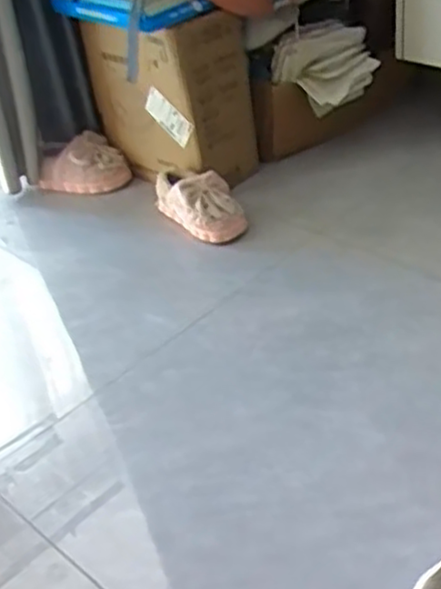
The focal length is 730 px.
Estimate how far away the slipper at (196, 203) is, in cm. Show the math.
Edge pixels: (157, 208), (243, 208)
Physical size parallel to the image plane: about 17.6 cm
Apparent size = 243 - 157 = 86 px
Depth = focal length * physical size / apparent size = 730 * 17.6 / 86 = 149.4 cm
